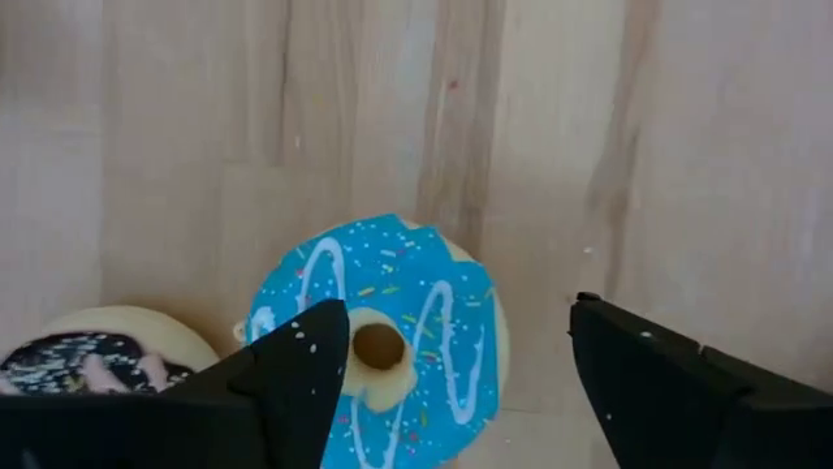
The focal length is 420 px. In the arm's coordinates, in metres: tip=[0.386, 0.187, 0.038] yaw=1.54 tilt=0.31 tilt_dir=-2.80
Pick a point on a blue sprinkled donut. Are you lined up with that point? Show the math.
Blue sprinkled donut: at (392, 293)
Spot straight below the gripper: (460, 300)
Error right in the picture ~ -0.018 m
Error up in the picture ~ 0.001 m
Picture right, in the arm's axes = (cos(yaw), sin(yaw)) = (cos(1.54), sin(1.54)) = (0.031, 1.000)
Picture up, in the arm's axes = (-sin(yaw), cos(yaw)) = (-1.000, 0.031)
Move = error right * picture right + error up * picture up = -0.018 * (0.031, 1.000) + 0.001 * (-1.000, 0.031) = (-0.002, -0.018) m
New position = tip + move = (0.386, 0.187) + (-0.002, -0.018) = (0.384, 0.169) m
Distance to move = sqrt((-0.002)**2 + (-0.018)**2) = 0.018 m
Lined up (within 0.02 m)? 0.018 < 0.02, so yes
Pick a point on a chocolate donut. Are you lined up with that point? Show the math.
Chocolate donut: at (91, 358)
Spot straight below the gripper: (460, 300)
Error right in the picture ~ -0.118 m
Error up in the picture ~ -0.024 m
Picture right, in the arm's axes = (cos(yaw), sin(yaw)) = (cos(1.54), sin(1.54)) = (0.031, 1.000)
Picture up, in the arm's axes = (-sin(yaw), cos(yaw)) = (-1.000, 0.031)
Move = error right * picture right + error up * picture up = -0.118 * (0.031, 1.000) + (-0.024) * (-1.000, 0.031) = (0.020, -0.119) m
New position = tip + move = (0.386, 0.187) + (0.020, -0.119) = (0.406, 0.068) m
Distance to move = sqrt(0.020**2 + (-0.119)**2) = 0.121 m
Lined up (within 0.02 m)? 0.121 >= 0.02, so no
